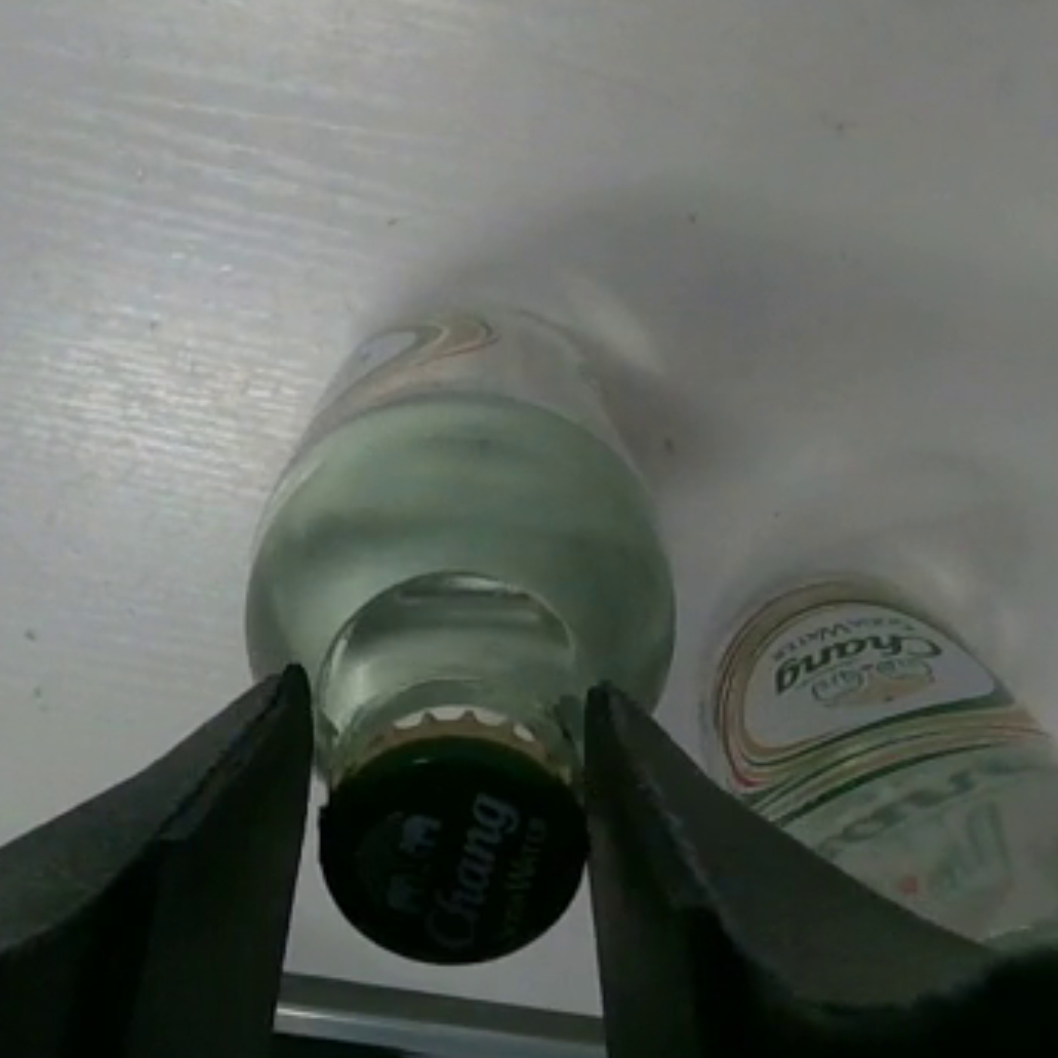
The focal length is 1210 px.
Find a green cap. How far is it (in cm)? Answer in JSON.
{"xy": [453, 841], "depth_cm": 12.0}
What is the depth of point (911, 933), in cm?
7.6
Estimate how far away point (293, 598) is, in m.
0.154
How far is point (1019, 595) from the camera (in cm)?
29.2
